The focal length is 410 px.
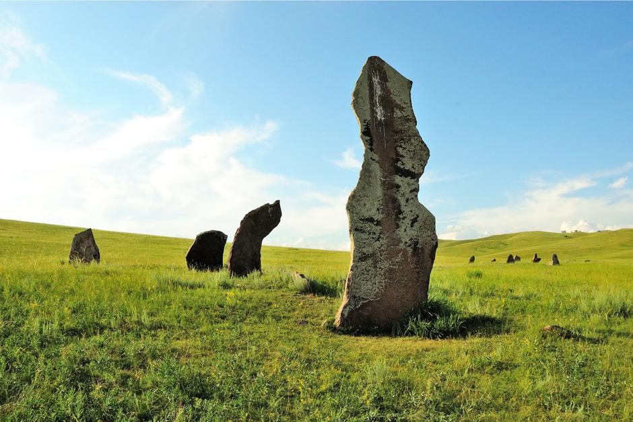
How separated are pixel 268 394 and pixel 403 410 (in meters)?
1.93

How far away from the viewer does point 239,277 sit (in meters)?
15.3

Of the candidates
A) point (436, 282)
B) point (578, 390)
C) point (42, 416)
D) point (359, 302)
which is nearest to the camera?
point (42, 416)

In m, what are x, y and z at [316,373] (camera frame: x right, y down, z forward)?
(0.01, 2.66, 6.69)

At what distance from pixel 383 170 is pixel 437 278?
349 inches

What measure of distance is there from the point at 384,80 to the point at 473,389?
25.4 ft

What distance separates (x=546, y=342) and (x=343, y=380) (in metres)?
4.38

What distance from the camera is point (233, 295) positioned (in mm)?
11070

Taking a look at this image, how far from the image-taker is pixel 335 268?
22.4 m

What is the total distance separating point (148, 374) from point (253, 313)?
12.5 ft

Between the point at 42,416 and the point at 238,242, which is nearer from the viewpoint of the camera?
the point at 42,416

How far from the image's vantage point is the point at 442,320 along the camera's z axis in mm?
9320

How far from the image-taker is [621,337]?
8.69 m

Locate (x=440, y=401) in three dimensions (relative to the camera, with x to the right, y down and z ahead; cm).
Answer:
(180, 276, 592)

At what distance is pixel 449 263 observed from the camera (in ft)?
135

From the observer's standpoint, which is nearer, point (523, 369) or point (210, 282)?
point (523, 369)

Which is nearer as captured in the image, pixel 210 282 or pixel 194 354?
pixel 194 354

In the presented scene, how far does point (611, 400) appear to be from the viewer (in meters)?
6.08

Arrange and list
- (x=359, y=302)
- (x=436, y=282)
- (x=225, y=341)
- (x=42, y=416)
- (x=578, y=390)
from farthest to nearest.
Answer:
(x=436, y=282)
(x=359, y=302)
(x=225, y=341)
(x=578, y=390)
(x=42, y=416)

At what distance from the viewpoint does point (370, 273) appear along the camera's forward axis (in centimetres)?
965

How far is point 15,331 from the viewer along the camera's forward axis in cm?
795

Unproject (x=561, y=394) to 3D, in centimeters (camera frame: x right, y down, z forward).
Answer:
(372, 279, 620)

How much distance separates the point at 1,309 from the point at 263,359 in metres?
6.28
